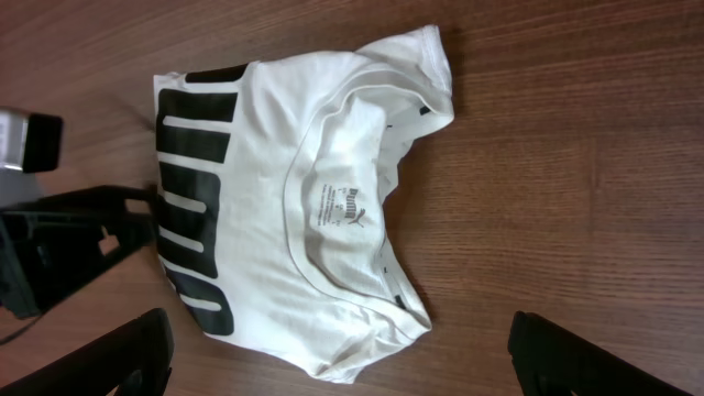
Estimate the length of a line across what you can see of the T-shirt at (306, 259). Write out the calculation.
Actual span ≈ 24.0 cm
Edges: (302, 55), (309, 374)
Apparent span = √((309 - 302)² + (374 - 55)²) = 319 px
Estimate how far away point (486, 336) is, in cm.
24.9
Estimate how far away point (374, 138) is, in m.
0.219
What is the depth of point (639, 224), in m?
0.204
